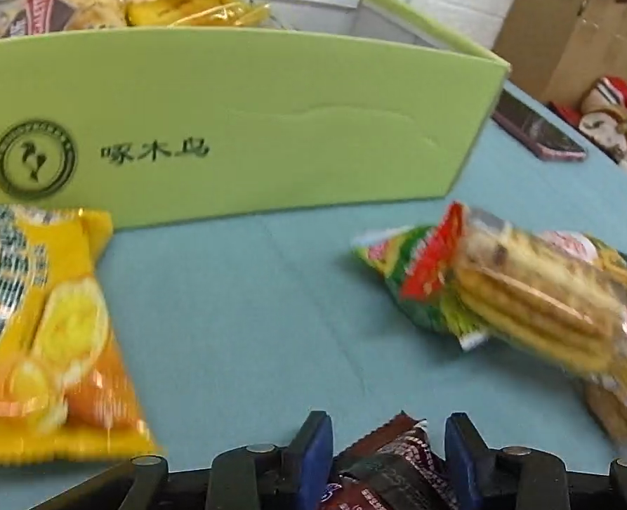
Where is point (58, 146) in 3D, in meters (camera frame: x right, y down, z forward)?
(-0.100, -0.043, 0.184)

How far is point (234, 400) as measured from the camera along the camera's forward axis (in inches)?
6.79

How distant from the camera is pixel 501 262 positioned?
7.36 inches

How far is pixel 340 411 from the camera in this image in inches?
7.02

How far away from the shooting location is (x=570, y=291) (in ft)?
0.611

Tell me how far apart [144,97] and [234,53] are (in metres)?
0.038

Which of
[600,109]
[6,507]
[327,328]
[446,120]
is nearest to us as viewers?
[6,507]

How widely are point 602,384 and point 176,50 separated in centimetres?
20.9

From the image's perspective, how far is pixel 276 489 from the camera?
0.309ft

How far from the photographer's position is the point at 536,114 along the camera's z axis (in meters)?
0.485

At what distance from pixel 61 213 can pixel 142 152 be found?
4.4 centimetres

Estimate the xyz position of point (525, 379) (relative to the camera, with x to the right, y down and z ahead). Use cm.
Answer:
(9.1, 5.4, 20.9)

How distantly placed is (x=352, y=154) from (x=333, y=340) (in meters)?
0.098

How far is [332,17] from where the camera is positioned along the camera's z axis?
366 mm

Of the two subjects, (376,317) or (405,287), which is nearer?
(405,287)

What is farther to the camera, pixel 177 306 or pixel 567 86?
pixel 567 86

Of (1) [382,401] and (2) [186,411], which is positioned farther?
(1) [382,401]

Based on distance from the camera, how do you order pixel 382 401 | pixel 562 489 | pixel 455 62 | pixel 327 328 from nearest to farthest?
pixel 562 489, pixel 382 401, pixel 327 328, pixel 455 62

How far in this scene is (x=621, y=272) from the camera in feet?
0.741

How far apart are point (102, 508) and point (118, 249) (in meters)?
0.148

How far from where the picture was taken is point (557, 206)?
0.350 m

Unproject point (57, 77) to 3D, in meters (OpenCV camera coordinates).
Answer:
(-0.094, -0.065, 0.166)

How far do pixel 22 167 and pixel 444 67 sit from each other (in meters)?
0.193
